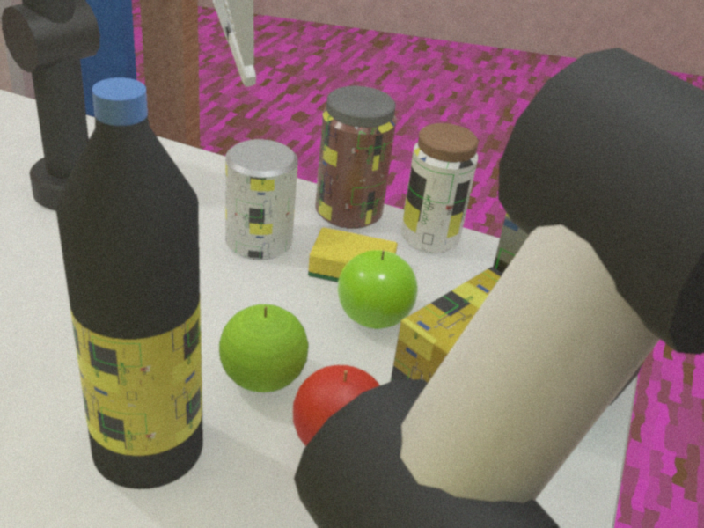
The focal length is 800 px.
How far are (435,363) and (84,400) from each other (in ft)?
0.915

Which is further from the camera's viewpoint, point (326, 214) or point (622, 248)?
point (326, 214)

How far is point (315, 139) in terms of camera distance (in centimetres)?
295.3

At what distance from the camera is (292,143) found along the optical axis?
2.915 metres

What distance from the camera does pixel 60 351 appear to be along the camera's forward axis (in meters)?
0.724

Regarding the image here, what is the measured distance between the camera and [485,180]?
2832mm

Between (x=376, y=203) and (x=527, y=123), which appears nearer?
(x=527, y=123)

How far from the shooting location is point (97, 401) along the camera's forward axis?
0.566 m

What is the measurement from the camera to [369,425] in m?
0.449

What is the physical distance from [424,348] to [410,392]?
20.9 cm

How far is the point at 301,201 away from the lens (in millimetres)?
964

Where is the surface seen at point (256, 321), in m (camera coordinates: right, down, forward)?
(-0.080, 0.049, 0.675)

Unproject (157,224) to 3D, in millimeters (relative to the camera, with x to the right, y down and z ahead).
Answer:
(-117, -24, 483)

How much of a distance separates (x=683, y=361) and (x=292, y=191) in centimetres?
166.7

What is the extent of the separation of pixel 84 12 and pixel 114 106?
1.344 feet

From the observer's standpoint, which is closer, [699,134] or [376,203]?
[699,134]

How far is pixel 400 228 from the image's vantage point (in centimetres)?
93.8
